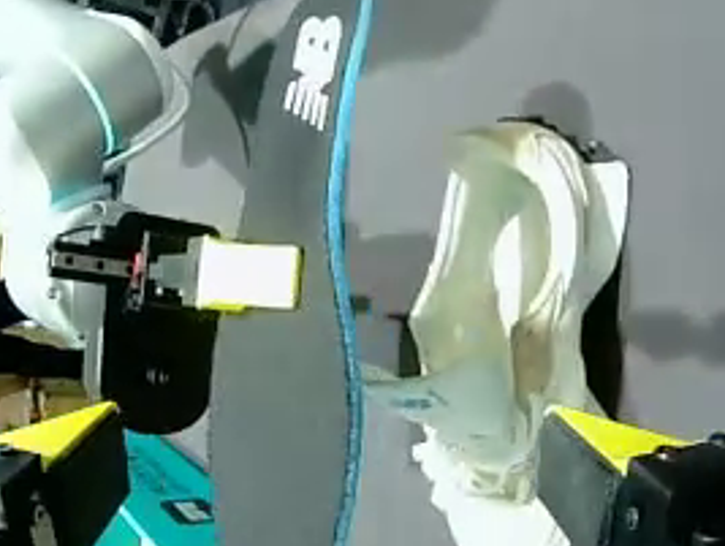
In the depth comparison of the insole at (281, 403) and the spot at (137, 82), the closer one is the insole at (281, 403).
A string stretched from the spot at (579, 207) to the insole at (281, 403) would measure 0.19 m.
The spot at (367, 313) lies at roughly 0.50 m from the camera.
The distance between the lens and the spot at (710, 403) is 0.29 m.
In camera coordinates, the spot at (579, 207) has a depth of 0.30 m.
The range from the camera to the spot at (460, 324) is 0.35 m.
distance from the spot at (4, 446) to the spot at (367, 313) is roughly 0.43 m
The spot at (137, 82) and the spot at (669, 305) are 0.41 m apart.
